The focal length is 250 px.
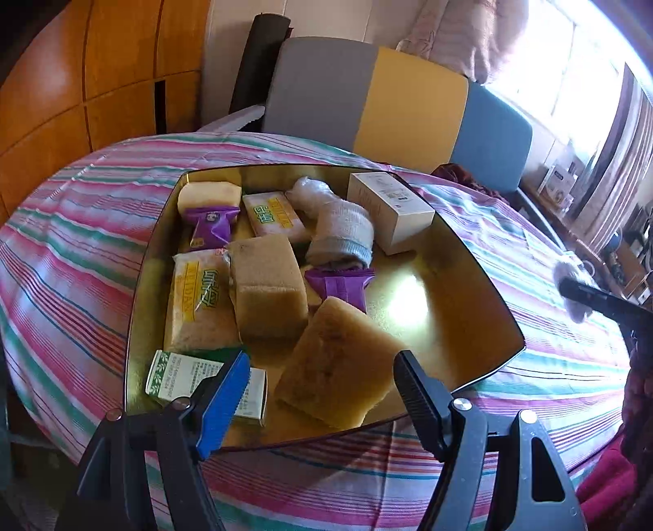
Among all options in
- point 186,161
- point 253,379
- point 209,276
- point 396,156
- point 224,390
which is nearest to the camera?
point 224,390

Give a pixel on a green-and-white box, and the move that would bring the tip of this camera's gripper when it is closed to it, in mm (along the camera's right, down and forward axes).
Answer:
[191,378], offset (-71, 17, -12)

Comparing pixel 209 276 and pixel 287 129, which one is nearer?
pixel 209 276

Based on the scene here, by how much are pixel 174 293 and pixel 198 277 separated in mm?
22

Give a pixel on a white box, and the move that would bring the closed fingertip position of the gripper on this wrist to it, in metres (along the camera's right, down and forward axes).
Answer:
(389, 208), offset (0.065, -0.108, 0.094)

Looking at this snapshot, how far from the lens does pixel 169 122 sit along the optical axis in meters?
0.801

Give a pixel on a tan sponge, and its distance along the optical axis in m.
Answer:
(334, 375), 0.128 m

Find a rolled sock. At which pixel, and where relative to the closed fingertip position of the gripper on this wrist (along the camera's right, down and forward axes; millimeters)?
[343, 234], offset (19, -76, 73)

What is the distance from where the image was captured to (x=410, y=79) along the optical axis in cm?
64.8

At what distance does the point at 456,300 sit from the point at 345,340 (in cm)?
16.2

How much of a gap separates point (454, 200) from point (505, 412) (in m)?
0.387

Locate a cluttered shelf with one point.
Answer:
(571, 183)

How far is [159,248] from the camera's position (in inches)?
6.75

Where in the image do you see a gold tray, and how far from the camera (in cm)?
(461, 327), 21.6 cm

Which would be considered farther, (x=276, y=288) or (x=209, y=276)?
(x=209, y=276)

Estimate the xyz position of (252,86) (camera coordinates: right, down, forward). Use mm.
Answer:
(-288, -829, 775)

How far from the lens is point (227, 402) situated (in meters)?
0.084

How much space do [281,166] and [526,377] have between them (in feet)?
1.209

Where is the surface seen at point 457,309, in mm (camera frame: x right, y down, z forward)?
(138, 24, 227)

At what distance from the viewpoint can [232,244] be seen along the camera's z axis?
0.185 meters

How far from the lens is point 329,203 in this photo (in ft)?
0.771

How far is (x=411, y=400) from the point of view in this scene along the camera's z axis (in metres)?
0.086

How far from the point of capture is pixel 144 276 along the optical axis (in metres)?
0.139
